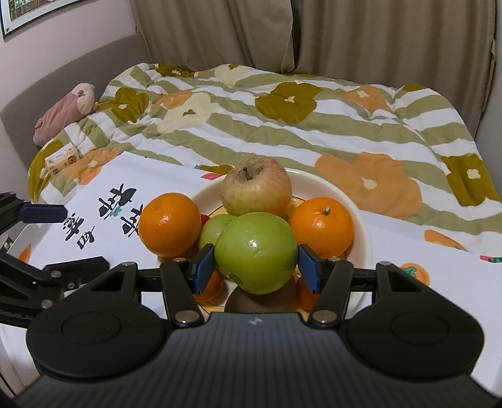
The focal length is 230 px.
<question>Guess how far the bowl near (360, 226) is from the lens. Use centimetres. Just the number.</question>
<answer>20.3</answer>
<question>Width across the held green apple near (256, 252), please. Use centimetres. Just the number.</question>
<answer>4.7</answer>
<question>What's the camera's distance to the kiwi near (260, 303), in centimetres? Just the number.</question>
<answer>15.9</answer>
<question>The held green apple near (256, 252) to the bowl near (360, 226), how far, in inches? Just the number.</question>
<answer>5.1</answer>
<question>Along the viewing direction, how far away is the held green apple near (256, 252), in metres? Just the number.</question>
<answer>0.118</answer>
